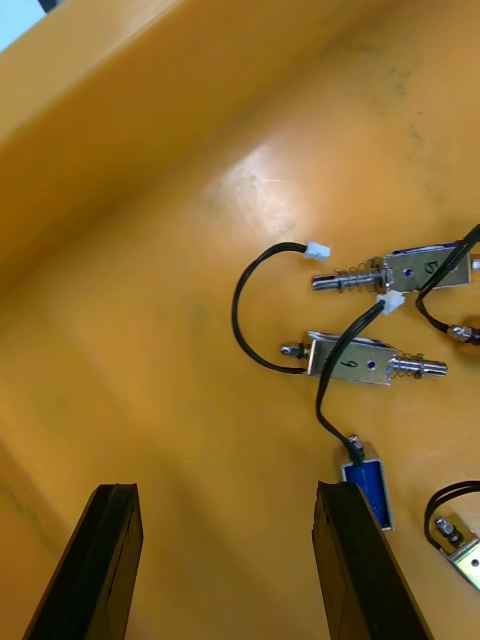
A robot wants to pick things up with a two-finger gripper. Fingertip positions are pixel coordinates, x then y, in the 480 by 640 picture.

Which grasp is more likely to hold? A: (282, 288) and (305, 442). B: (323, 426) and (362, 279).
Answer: A

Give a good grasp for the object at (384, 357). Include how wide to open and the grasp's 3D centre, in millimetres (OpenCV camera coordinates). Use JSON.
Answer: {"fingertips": [[293, 296], [390, 411]], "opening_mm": 57, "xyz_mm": [42, 17, 146]}

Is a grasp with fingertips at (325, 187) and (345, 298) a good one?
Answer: No

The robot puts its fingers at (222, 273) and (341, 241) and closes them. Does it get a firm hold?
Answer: Yes

